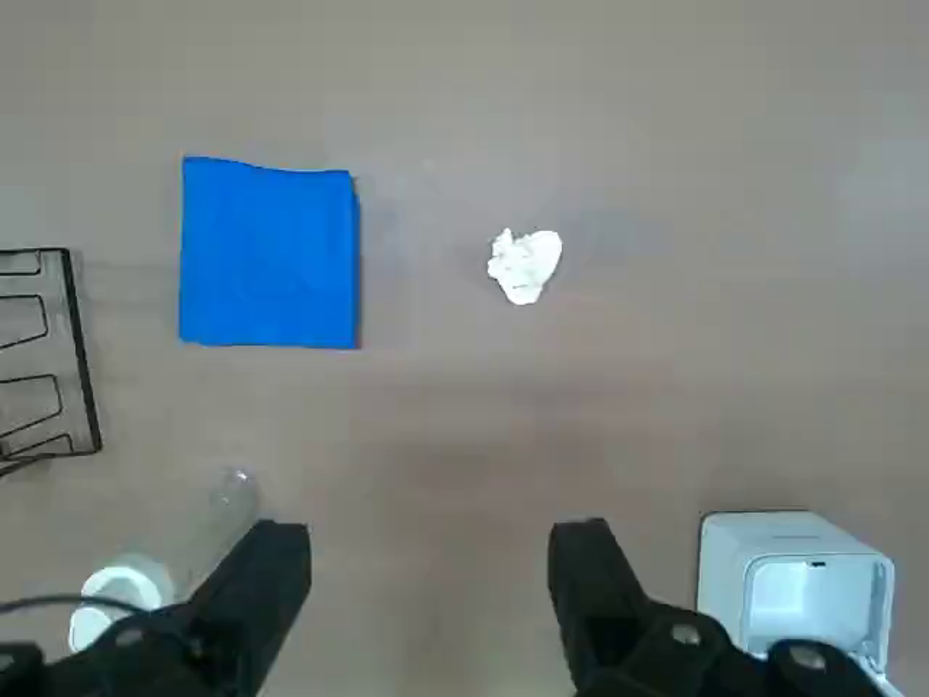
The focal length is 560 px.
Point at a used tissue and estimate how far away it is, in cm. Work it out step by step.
Position in the image: (523, 266)
Endpoints: (504, 294), (535, 232)
Apparent size = √((535 - 504)² + (294 - 232)²) = 69 px
True size ≈ 7.5 cm
Distance = focal length · true size / apparent size = 560 · 7.5 / 69 = 60.9 cm
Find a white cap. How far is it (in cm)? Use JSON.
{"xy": [131, 583], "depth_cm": 41.9}
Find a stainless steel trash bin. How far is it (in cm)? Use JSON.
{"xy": [791, 581], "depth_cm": 66.0}
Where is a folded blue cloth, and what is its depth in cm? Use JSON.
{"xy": [269, 253], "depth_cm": 58.8}
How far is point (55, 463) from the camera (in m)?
0.637
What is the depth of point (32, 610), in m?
0.661
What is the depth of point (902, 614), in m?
0.683
